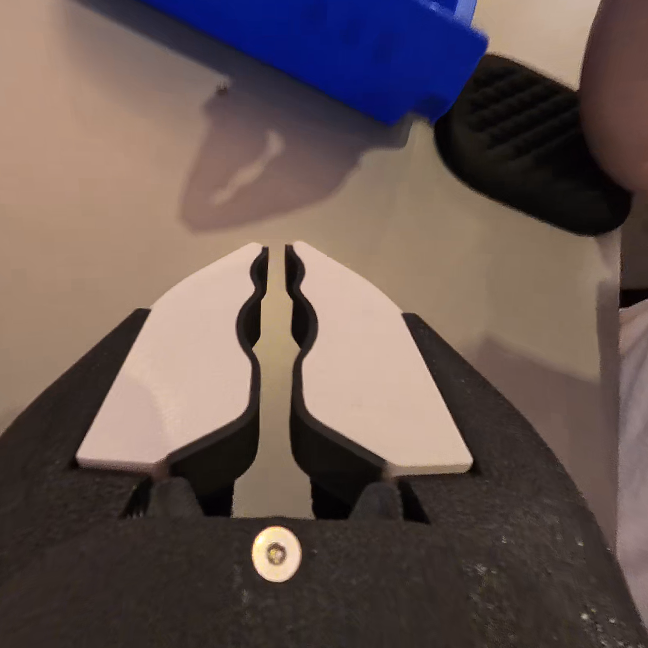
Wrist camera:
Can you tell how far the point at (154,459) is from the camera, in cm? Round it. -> 6 cm
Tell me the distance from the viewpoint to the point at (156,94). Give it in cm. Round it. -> 24 cm
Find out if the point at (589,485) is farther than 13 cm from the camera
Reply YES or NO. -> YES
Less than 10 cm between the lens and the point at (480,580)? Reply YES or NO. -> YES
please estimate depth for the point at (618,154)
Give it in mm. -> 309 mm
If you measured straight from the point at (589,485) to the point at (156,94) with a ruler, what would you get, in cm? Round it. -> 40 cm
